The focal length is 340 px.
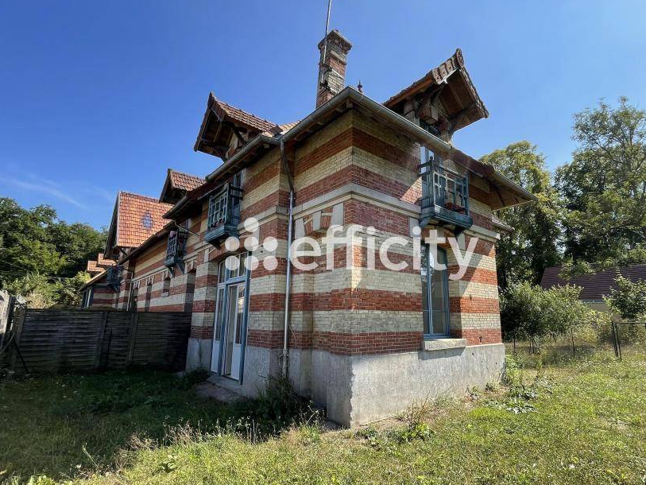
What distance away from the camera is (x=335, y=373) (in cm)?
576

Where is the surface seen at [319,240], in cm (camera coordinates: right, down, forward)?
(-3, -4, 699)

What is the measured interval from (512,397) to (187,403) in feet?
21.6

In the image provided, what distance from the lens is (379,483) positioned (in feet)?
11.7

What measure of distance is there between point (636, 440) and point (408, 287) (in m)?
3.87

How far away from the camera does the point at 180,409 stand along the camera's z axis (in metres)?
6.56

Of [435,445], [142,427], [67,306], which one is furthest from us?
[67,306]

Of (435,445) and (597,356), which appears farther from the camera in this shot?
(597,356)

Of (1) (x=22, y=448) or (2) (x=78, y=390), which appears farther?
(2) (x=78, y=390)

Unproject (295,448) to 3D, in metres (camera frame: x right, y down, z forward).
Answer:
(-0.33, 2.71, 4.53)

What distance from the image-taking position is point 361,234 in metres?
6.14

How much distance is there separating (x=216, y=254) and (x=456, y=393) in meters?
6.79

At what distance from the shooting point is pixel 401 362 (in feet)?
19.9

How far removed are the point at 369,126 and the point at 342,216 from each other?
1.92 meters

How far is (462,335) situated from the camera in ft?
24.6

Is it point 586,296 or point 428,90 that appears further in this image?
point 586,296

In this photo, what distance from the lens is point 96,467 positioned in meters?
4.23

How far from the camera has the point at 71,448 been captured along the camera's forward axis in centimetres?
481

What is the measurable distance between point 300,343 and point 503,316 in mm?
11204

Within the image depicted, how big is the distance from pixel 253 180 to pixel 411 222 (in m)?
4.09

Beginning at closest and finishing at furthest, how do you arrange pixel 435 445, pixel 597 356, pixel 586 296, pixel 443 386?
1. pixel 435 445
2. pixel 443 386
3. pixel 597 356
4. pixel 586 296

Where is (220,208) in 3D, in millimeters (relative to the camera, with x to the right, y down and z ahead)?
(-2666, -893, 9448)

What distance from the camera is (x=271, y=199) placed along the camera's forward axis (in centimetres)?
782
